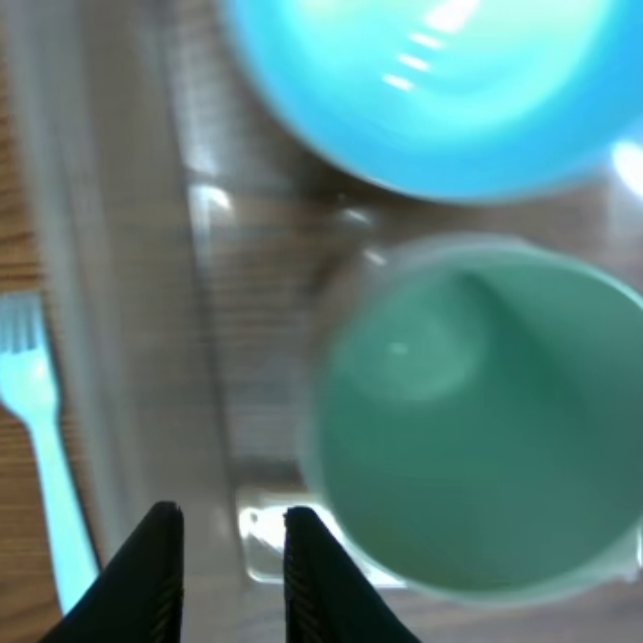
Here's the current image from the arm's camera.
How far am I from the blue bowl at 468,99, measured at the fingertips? 14.6 cm.
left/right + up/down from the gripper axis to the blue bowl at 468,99 7.0 cm to the right; 5.6 cm up.
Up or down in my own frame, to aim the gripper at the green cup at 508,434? Down.
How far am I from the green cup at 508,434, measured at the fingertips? 10.4 cm.
